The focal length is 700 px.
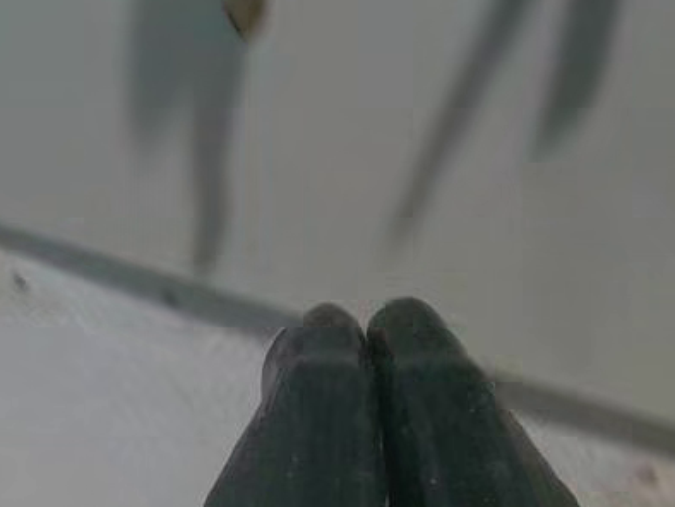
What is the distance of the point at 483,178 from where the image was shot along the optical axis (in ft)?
0.372

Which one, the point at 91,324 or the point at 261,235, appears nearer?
the point at 261,235

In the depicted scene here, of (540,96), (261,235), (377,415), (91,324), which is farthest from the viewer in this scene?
(91,324)

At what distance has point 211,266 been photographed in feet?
0.481

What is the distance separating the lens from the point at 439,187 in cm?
11.7

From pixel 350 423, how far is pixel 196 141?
0.084 m

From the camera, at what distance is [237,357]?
153mm

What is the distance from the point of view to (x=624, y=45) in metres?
0.100

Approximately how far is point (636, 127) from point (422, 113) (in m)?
0.032

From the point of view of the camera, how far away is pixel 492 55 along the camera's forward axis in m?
0.107

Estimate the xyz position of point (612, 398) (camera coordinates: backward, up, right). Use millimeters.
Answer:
(-119, -25, 47)

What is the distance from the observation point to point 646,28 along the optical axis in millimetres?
98

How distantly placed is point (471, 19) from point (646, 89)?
1.06 inches

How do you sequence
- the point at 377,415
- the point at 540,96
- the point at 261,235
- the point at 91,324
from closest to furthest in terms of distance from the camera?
the point at 377,415, the point at 540,96, the point at 261,235, the point at 91,324

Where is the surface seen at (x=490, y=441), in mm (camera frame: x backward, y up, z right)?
(-66, -18, 15)

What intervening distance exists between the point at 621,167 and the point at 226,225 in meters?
0.073

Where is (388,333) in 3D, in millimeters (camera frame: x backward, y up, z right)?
(-94, -11, 7)

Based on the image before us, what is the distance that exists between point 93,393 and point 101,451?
0.019 meters

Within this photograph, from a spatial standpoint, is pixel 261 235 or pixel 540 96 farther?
pixel 261 235

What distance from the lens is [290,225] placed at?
13.2cm

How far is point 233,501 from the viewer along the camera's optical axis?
6.1 centimetres

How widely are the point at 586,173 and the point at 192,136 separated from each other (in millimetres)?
73

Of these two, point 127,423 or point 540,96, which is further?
point 127,423
